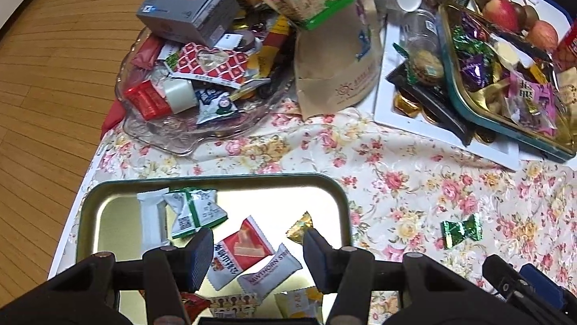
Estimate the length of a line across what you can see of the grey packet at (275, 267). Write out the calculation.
Real span ≈ 6.2 cm
Opposite edges: (246, 293), (292, 254)
Span in the image = √((292 - 246)² + (293 - 254)²) = 60 px
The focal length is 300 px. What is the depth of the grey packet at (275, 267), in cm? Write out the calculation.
Distance = focal length · real span / span in the image = 300 · 6.2 / 60 = 31.0 cm
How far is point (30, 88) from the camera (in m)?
0.872
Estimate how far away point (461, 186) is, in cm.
30.8
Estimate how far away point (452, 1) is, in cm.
33.4
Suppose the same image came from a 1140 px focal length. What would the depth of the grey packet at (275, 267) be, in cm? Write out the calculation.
Distance = focal length · real span / span in the image = 1140 · 6.2 / 60 = 117.8 cm
